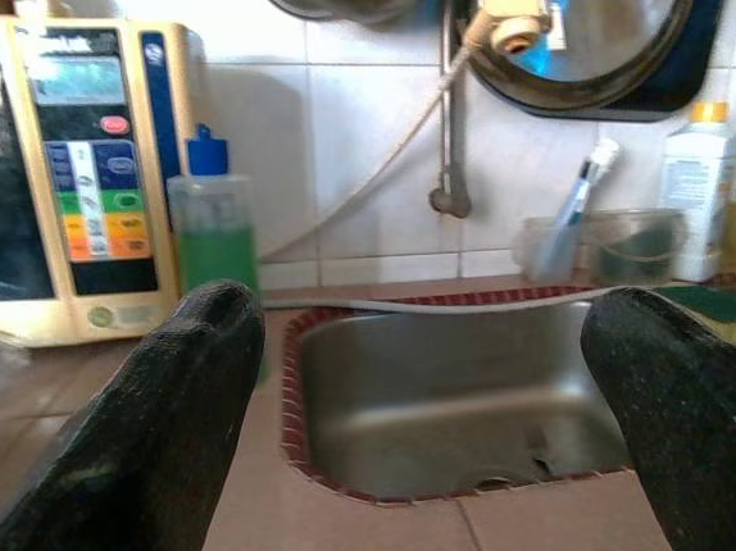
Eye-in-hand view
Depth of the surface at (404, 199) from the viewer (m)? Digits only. 0.658
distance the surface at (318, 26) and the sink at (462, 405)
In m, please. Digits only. 0.482
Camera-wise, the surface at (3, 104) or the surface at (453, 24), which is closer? surface at (3, 104)
